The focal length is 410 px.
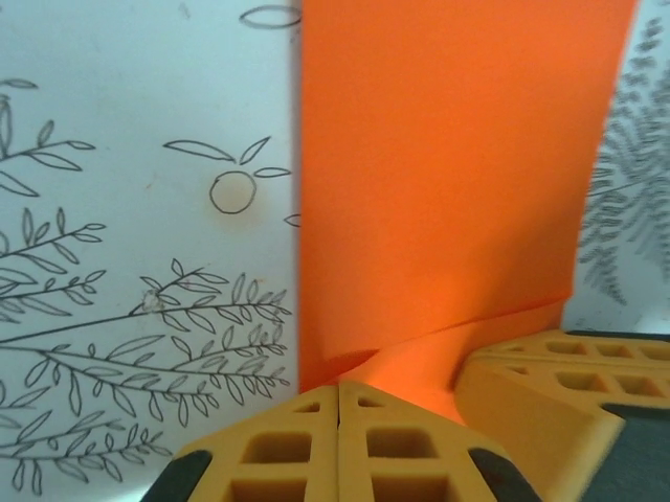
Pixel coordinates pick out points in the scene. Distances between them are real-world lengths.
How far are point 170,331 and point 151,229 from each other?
0.02 meters

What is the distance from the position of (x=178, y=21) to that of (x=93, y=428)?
0.07 metres

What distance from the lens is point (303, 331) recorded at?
0.09 meters

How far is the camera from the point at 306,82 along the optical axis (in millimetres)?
76

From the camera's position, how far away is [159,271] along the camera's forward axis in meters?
0.07

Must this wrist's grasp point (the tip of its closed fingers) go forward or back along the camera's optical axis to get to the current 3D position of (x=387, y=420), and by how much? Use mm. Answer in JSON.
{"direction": "back", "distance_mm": 21}

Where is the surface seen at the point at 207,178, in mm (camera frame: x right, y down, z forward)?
(-22, -13, 73)

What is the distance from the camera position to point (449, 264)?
0.11 meters

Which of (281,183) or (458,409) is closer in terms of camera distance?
(281,183)

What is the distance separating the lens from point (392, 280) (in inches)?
3.87

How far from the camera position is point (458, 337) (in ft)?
0.38

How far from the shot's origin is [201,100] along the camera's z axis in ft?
0.23

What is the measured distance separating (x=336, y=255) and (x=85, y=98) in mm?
53

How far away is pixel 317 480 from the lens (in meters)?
0.06

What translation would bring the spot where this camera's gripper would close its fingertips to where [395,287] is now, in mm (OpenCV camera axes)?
(14, -26, 6)

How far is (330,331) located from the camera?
0.09m

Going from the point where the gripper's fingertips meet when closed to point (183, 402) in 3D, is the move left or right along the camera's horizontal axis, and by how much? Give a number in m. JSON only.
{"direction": "left", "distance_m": 0.032}

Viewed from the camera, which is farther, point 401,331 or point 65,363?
point 401,331

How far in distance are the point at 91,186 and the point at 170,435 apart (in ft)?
0.17

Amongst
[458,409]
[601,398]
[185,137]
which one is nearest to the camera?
[185,137]

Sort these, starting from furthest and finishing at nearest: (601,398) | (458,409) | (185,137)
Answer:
(458,409) > (601,398) > (185,137)

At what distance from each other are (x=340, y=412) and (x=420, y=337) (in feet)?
0.13

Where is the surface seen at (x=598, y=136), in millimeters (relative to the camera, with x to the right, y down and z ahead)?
(79, -34, 121)

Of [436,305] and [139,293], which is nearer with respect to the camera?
[139,293]

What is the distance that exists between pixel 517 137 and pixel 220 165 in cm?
7.6

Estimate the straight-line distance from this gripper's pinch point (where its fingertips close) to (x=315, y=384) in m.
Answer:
0.007

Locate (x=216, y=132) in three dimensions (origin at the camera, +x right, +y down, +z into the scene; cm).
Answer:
(-2.0, -2.1, 7.1)
